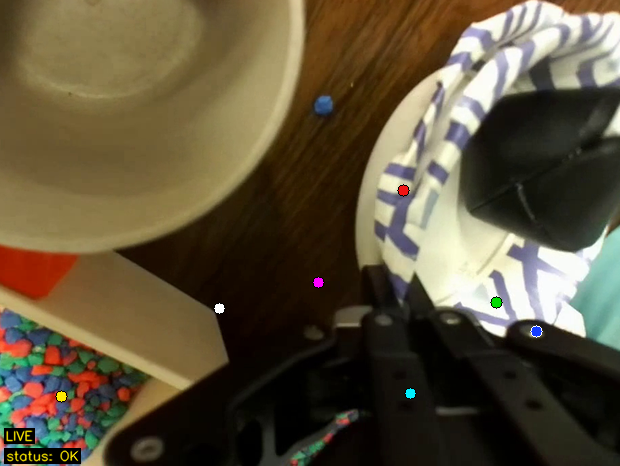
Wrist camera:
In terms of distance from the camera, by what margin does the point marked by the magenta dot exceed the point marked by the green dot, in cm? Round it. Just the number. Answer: 4
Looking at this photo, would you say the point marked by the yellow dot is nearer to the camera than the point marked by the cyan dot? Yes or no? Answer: no
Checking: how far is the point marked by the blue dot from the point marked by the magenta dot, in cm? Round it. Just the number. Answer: 14
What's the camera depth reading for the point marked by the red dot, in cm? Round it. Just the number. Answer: 15
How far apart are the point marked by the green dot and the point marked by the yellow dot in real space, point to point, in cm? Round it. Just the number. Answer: 19
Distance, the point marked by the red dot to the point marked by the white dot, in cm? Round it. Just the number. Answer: 12
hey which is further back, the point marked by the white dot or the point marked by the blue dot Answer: point marked by the white dot
